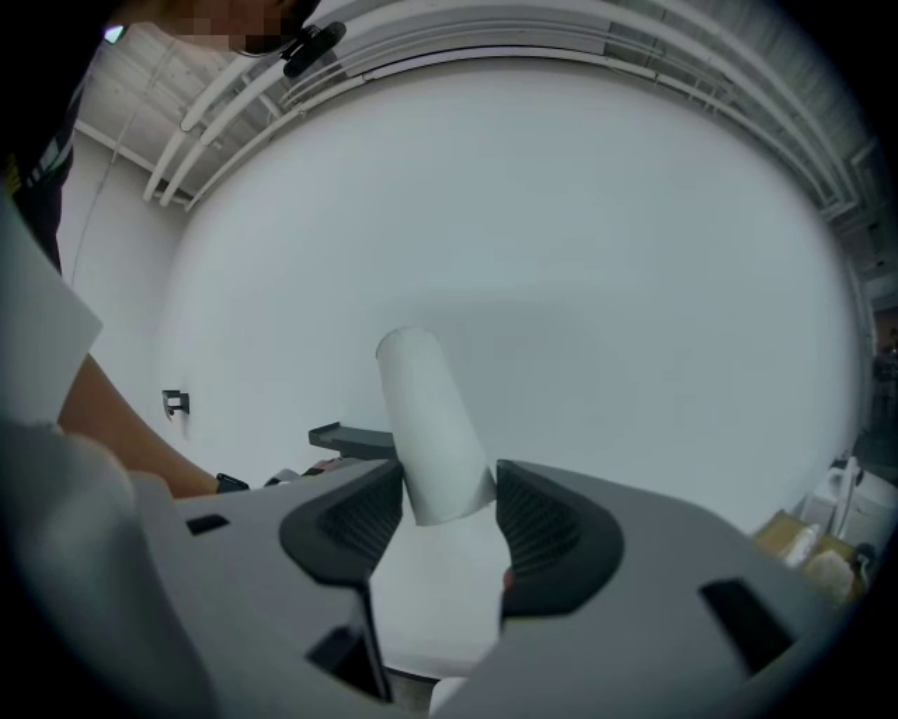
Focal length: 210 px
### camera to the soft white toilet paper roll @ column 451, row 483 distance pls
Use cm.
It's roughly 9.4cm from the lens.

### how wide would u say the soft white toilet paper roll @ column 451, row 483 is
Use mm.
42mm, roughly.

